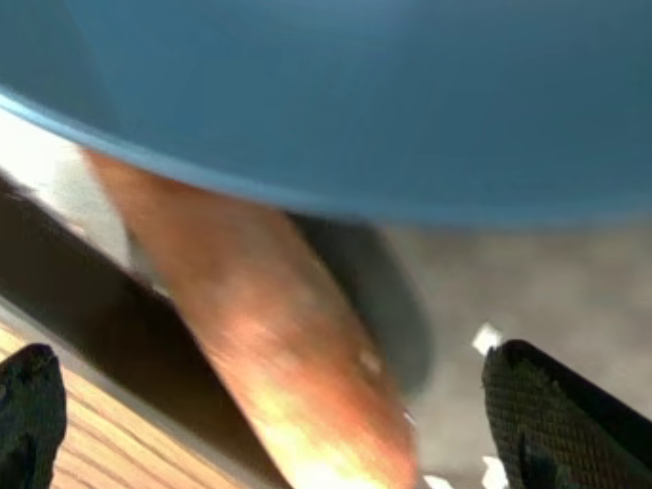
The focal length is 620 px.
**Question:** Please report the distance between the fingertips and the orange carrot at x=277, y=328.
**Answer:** 8 mm

